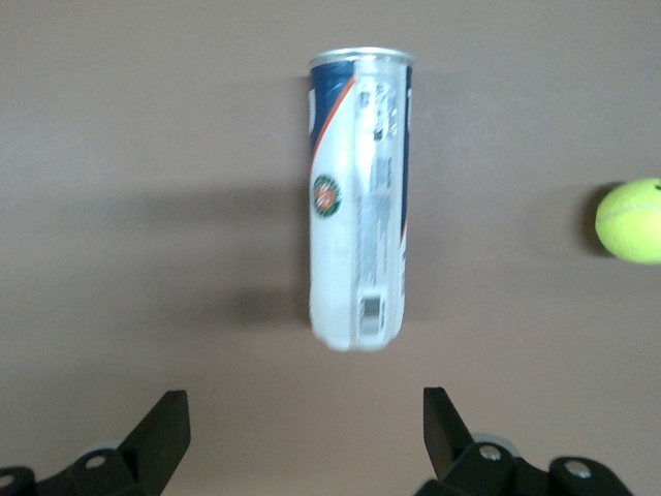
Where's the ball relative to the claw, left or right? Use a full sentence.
Relative to the gripper, the ball is on the right.
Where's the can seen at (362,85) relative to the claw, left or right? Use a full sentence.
Relative to the gripper, the can is on the right.
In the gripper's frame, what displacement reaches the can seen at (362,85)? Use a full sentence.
The TCP reaches the can seen at (362,85) after a tool-frame translation of 0.031 m right, 0.153 m up and 0.110 m forward.
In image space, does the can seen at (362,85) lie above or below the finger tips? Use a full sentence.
The can seen at (362,85) appears above the finger tips in the picture.
